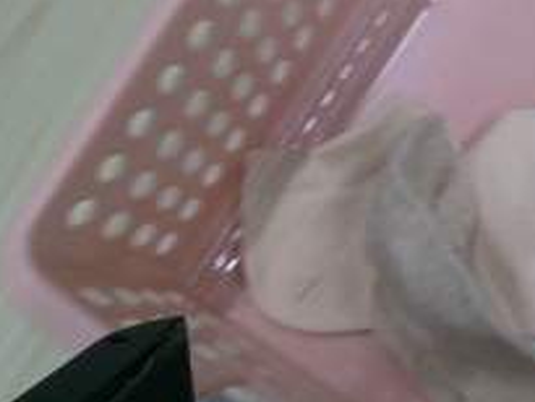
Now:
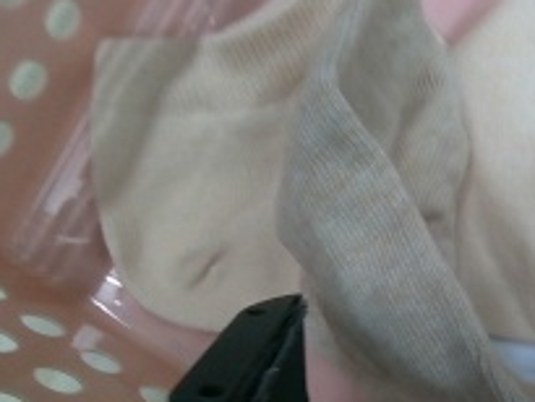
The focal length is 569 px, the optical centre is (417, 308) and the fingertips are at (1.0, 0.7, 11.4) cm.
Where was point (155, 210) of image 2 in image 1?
[276, 253]
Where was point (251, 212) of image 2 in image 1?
[338, 253]
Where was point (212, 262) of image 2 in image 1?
[311, 285]
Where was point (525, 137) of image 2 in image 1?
[511, 203]
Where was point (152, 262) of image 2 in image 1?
[272, 286]
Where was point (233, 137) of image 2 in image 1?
[327, 207]
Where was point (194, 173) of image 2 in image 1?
[301, 229]
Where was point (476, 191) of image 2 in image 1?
[481, 238]
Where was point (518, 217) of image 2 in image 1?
[507, 253]
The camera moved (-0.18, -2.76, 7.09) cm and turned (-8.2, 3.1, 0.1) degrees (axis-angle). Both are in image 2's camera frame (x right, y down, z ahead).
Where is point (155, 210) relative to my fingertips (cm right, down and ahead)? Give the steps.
Match in image 1: (276, 253)
Lens distortion: small
With the camera's turn undone = (276, 253) rotated by (8.2, -3.1, -0.1) degrees = (239, 168)
Disparity in x = 239 - 155 = 84 px
Pixels from centre = 239 - 417 = -178 px
Depth = (focal length × move right - pixels from centre × move ahead) / disparity = (569 × (-0.18) - (-178) × 7.09) / 84 = (-102.42 - (-1262.02)) / 84 = 1159.6 / 84 = 13.8 cm
Right of the camera = (x - centre x) × depth / focal length = (155 - 417) × 13.8 / 569 = -6.4 cm
Down from the camera = (y - centre y) × depth / focal length = (210 - 308) × 13.8 / 569 = -2.4 cm
From the fingertips = (right, down, depth) - fingertips = (-6.4, -2.4, 13.8) - (1.0, 0.7, 11.4) = (-7.4, -3.1, 2.4) cm
Would closing now pinch that exact spot? no
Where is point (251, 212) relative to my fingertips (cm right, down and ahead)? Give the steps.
Match in image 1: (338, 253)
Lens distortion: small
With the camera's turn undone = (338, 253) rotated by (8.2, -3.1, -0.1) degrees = (304, 168)
Disparity in x = 304 - 251 = 53 px
Pixels from centre = 304 - 417 = -113 px
Depth = (focal length × move right - pixels from centre × move ahead) / disparity = (569 × (-0.18) - (-113) × 7.09) / 53 = (-102.42 - (-801.17)) / 53 = 698.75 / 53 = 13.2 cm
Right of the camera = (x - centre x) × depth / focal length = (251 - 417) × 13.2 / 569 = -3.9 cm
Down from the camera = (y - centre y) × depth / focal length = (212 - 308) × 13.2 / 569 = -2.2 cm
From the fingertips = (right, down, depth) - fingertips = (-3.9, -2.2, 13.2) - (1.0, 0.7, 11.4) = (-4.9, -2.9, 1.8) cm
Would closing now pinch that exact spot? no
